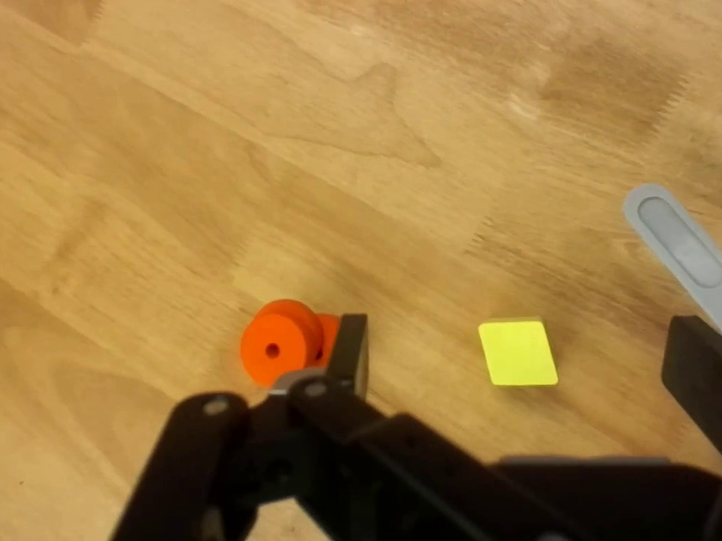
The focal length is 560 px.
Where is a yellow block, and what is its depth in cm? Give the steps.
Pixel: (511, 336)
Edge pixels: (508, 318), (526, 385)
Size in pixels = sqrt((526 - 508)**2 + (385 - 318)**2) = 69 px
Actual size ~ 3.0 cm
Distance from the camera = focal length * actual size / size in pixels = 560 * 3.0 / 69 = 24.3 cm
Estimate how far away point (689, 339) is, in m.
0.147
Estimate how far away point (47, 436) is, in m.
0.346
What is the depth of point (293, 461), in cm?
11.4
